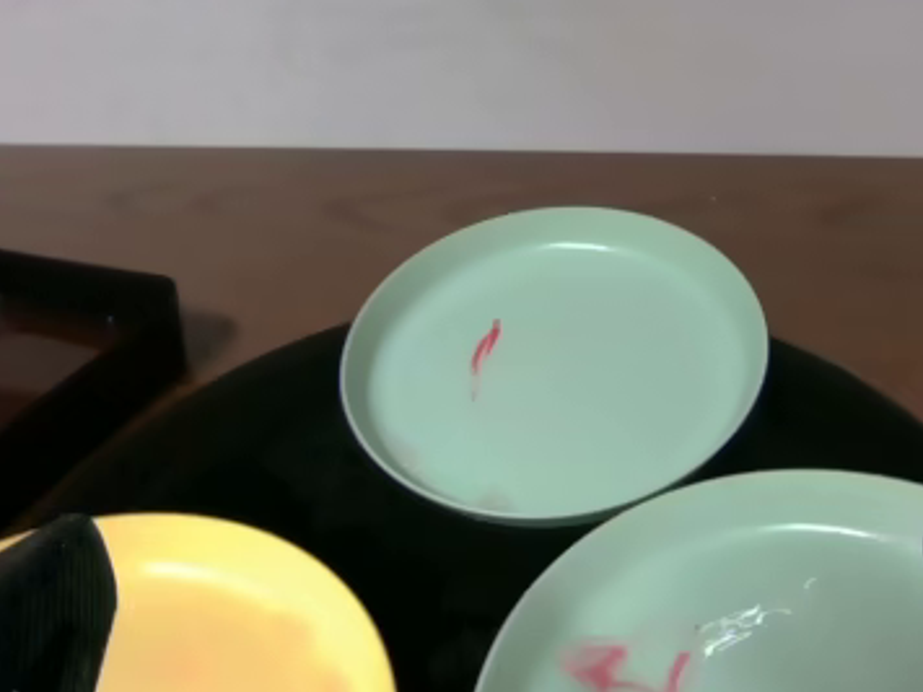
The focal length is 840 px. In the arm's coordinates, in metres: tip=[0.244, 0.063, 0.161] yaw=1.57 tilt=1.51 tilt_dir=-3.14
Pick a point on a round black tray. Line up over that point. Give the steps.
Round black tray: at (252, 457)
Where the gripper would land: below the picture
Offset right in the picture ≈ -0.126 m
Offset up in the picture ≈ 0.214 m
Picture right, in the arm's axes = (cos(yaw), sin(yaw)) = (cos(1.57), sin(1.57)) = (0.001, 1.000)
Picture up, in the arm's axes = (-sin(yaw), cos(yaw)) = (-1.000, 0.001)
Move = offset right × picture right + offset up × picture up = -0.126 × (0.001, 1.000) + 0.214 × (-1.000, 0.001) = (-0.214, -0.126) m
Target = tip + move = (0.244, 0.063) + (-0.214, -0.126) = (0.030, -0.063) m
Length of the move = √((-0.214)² + (-0.126)²) = 0.248 m
Lined up before the move (within 0.02 m)? 0.248 ≥ 0.02, so no
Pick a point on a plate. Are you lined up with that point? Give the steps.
Plate: at (556, 353)
Where the gripper would land: below the picture
Offset right in the picture ≈ 0.009 m
Offset up in the picture ≈ 0.252 m
Picture right, in the arm's axes = (cos(yaw), sin(yaw)) = (cos(1.57), sin(1.57)) = (0.001, 1.000)
Picture up, in the arm's axes = (-sin(yaw), cos(yaw)) = (-1.000, 0.001)
Move = offset right × picture right + offset up × picture up = 0.009 × (0.001, 1.000) + 0.252 × (-1.000, 0.001) = (-0.252, 0.009) m
Target = tip + move = (0.244, 0.063) + (-0.252, 0.009) = (-0.008, 0.072) m
Length of the move = √((-0.252)² + 0.009²) = 0.252 m
Lined up (within 0.02 m)? 0.252 ≥ 0.02, so no
